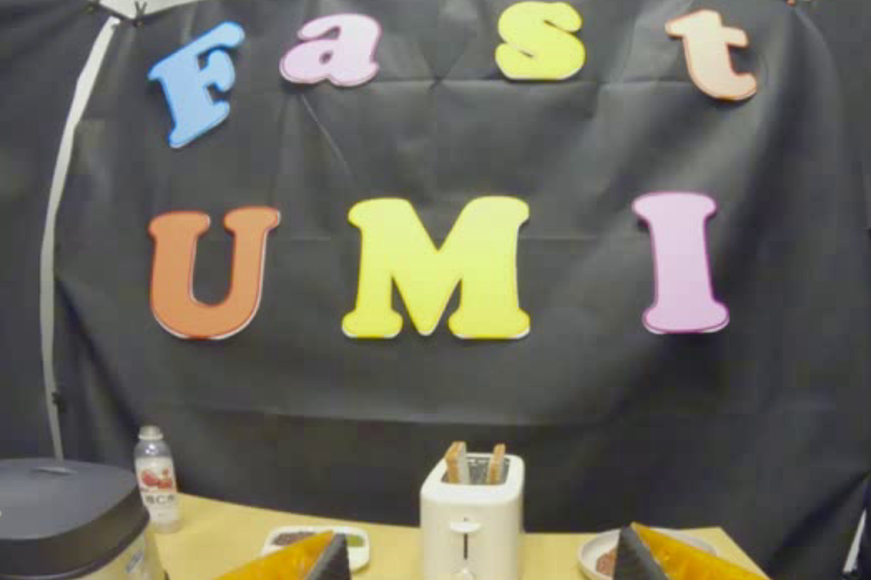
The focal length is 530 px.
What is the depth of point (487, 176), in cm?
100.6
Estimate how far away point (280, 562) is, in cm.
12.2
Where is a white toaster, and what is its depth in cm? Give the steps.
Pixel: (467, 509)
Edges: (421, 521), (521, 526)
Span in the image = √((521 − 421)² + (526 − 521)²) = 100 px
True span ≈ 11.9 cm
Depth = focal length × true span ÷ span in the image = 530 × 11.9 ÷ 100 = 63.1 cm
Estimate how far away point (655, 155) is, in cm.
97.0
